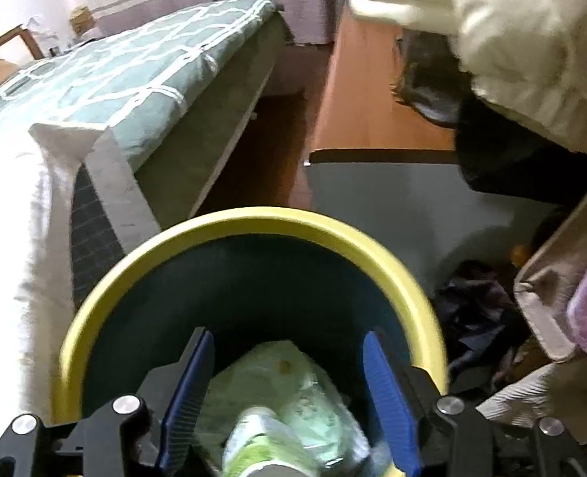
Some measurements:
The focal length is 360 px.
Input: depth from camera for pixel (x=83, y=311)
A rough figure will do. Answer in a sentence.
Output: It's about 219 millimetres away.
Input: Give me the range from the camera to the pale green wrapper @ (x=284, y=378). A rough figure will do. Tell me briefly.
Output: 325 millimetres from the camera.
Input: Say which is nearer to the lens: pixel (x=215, y=274) or pixel (x=282, y=85). Answer in a sentence.
Output: Pixel (x=215, y=274) is in front.
Input: Which is closer: pixel (x=92, y=383), pixel (x=522, y=213)? Tell me briefly.
Output: Pixel (x=92, y=383), it seems.
Input: camera distance: pixel (x=49, y=164) less than pixel (x=509, y=309)? Yes or no?
Output: Yes
